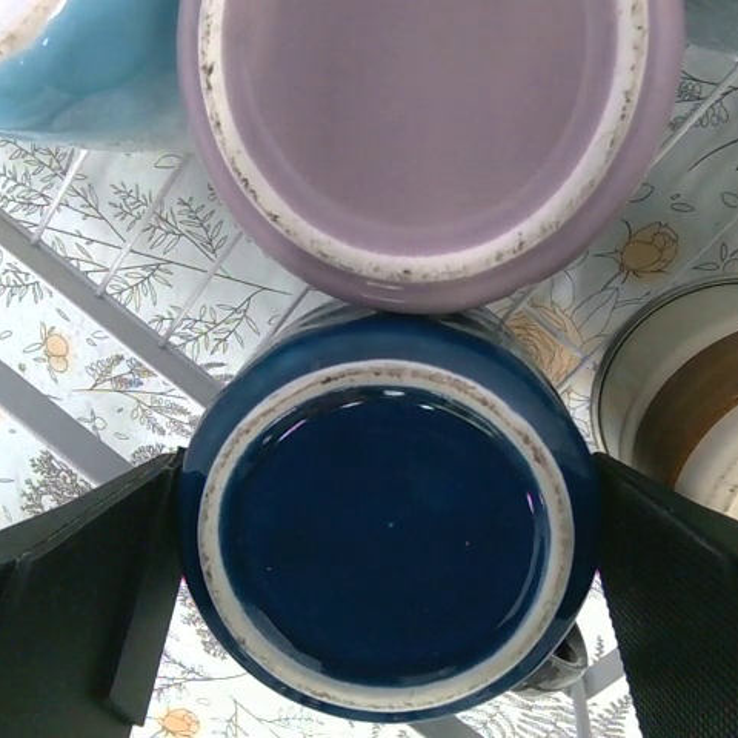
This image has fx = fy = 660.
From the camera's point of view, which way should the gripper move to get away from the light blue mug at [31, 69], right or left?
Right.
On a slide of this picture viewed from its printed side, which way from the light blue mug at [31, 69] is the mauve mug at [431, 131], left or right?
Right.
Does the part of the dish rack at [19, 199] lie within pixel columns 0 to width / 2?
Yes.
